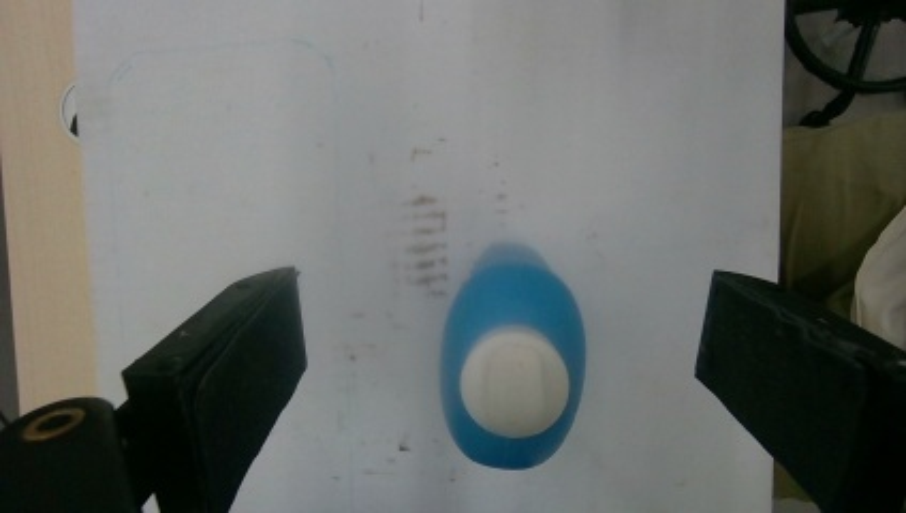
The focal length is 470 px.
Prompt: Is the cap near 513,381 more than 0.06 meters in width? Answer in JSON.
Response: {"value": false}

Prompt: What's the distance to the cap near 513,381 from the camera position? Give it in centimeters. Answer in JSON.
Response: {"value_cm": 13.1}

